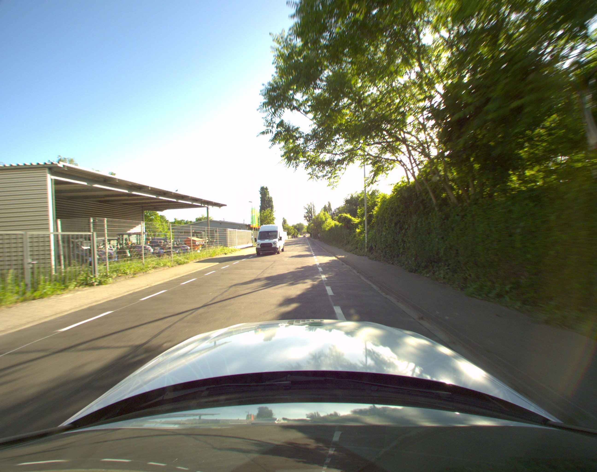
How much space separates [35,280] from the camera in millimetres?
8192

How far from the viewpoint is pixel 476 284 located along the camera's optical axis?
5060 millimetres

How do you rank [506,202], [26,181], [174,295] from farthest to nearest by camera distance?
1. [26,181]
2. [174,295]
3. [506,202]

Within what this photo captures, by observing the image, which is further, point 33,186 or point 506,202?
point 33,186

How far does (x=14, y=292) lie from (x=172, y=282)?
4.04m

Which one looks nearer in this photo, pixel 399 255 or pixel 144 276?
pixel 399 255

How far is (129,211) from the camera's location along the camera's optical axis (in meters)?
22.4

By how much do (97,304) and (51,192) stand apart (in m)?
6.57

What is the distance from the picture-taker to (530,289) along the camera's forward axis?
390 centimetres

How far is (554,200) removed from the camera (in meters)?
3.69

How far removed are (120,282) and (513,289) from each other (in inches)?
506

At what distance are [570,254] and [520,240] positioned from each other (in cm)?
79

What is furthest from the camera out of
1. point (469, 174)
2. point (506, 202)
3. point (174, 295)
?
point (174, 295)

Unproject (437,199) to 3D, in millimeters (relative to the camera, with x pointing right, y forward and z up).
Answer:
(4109, 6780, 1067)

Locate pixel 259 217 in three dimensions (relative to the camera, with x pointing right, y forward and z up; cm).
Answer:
(-865, 4481, 336)

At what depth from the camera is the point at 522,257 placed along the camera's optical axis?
3969 millimetres

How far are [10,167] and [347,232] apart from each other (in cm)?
2139

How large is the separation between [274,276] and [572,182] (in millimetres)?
7917

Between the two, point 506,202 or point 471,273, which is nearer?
point 506,202

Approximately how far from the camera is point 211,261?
16.8 meters

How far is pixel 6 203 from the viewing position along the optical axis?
926cm

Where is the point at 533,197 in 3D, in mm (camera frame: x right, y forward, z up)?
(4196, 4068, 671)

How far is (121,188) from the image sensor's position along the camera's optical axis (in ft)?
42.3
